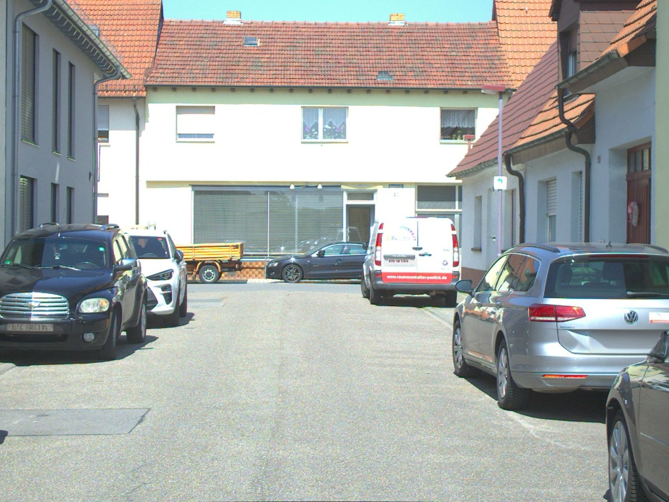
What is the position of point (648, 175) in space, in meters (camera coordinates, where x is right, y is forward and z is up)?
(4.53, 20.76, 1.08)

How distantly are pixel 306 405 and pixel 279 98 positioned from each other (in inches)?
1442

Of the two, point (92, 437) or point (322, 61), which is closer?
point (92, 437)

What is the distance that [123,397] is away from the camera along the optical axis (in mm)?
13528

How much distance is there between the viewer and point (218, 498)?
826cm

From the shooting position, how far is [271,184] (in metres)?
48.8

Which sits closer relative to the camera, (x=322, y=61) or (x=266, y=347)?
(x=266, y=347)

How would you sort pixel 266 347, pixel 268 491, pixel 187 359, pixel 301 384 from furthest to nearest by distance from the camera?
pixel 266 347 → pixel 187 359 → pixel 301 384 → pixel 268 491

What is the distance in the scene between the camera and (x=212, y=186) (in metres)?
48.9

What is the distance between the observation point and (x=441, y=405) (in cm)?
1282

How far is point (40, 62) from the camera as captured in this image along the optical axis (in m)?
28.0

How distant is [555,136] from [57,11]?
9196 mm

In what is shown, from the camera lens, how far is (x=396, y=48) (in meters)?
51.2

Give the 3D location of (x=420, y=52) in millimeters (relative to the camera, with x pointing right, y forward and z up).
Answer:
(3076, 51116, 7014)

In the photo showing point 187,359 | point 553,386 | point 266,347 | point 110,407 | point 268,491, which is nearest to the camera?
point 268,491

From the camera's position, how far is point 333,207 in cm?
4901

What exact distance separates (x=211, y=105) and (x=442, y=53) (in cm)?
856

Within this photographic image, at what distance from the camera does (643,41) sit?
66.9 ft

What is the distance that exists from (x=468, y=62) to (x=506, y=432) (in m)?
39.9

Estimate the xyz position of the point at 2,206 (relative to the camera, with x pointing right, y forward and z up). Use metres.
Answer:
(-5.62, 24.19, 0.75)

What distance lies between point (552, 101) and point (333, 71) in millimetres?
19509

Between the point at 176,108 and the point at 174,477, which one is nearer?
the point at 174,477

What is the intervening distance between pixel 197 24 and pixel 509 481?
1781 inches
